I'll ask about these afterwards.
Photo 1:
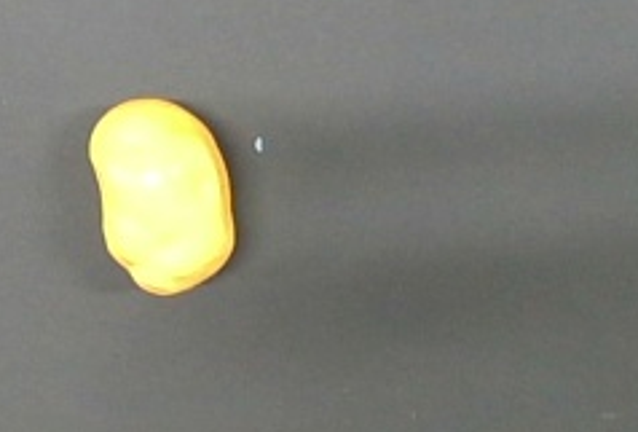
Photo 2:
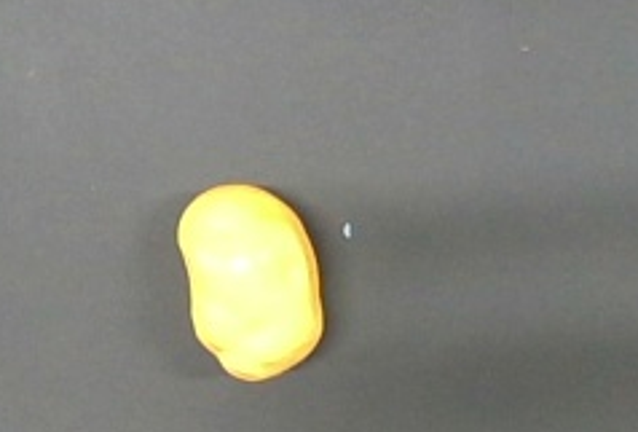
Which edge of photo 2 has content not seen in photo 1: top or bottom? top
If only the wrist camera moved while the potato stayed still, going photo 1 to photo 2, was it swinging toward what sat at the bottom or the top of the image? the top
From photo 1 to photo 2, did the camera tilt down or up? up
